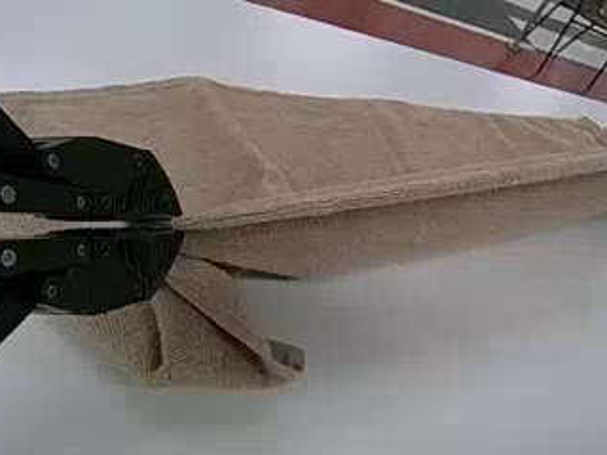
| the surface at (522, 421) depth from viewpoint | 10 in |
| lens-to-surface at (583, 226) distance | 17 in |
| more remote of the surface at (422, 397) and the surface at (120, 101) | the surface at (120, 101) |
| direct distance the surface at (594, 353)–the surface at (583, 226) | 6 in |
